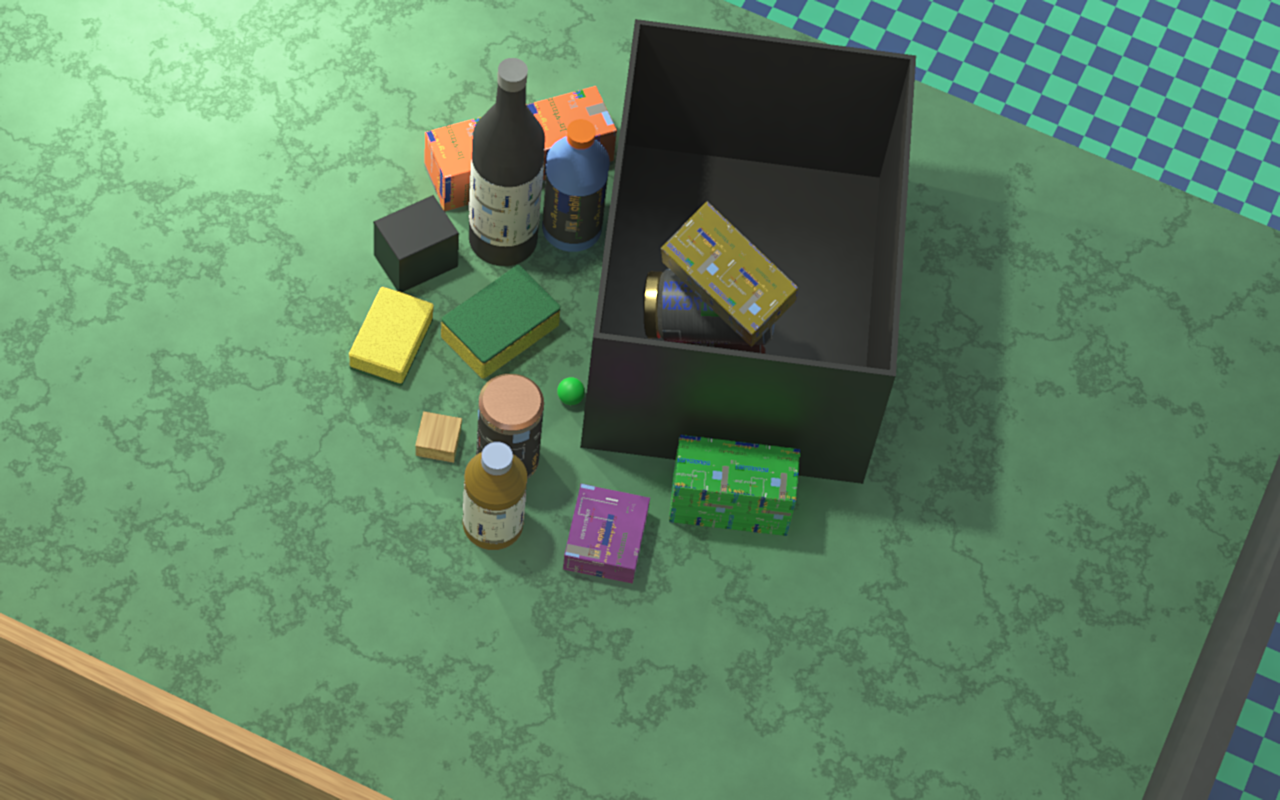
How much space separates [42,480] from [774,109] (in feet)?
2.879

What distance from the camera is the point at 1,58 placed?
3068 mm

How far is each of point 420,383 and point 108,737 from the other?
553 millimetres

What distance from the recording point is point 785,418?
2774 mm

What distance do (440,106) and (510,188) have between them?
0.270 meters

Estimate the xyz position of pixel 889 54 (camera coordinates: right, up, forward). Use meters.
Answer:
(0.264, 0.365, 2.886)

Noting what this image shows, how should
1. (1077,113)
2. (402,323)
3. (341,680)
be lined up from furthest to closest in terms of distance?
(1077,113) > (402,323) > (341,680)

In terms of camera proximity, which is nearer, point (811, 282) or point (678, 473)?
point (678, 473)

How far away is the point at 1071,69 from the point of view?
3.940m

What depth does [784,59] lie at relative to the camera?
2.908 m

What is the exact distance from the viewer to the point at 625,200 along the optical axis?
9.940 feet

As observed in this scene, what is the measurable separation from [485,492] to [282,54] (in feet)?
2.200

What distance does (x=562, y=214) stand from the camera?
2937 mm

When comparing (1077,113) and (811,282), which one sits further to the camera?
(1077,113)

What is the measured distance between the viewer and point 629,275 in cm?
298.0

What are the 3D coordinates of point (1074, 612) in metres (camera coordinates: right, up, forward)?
(0.447, -0.219, 2.813)

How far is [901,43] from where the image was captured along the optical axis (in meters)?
3.941

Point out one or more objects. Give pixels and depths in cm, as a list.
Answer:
- sponge (500, 321): 289.6 cm
- can (512, 417): 274.0 cm
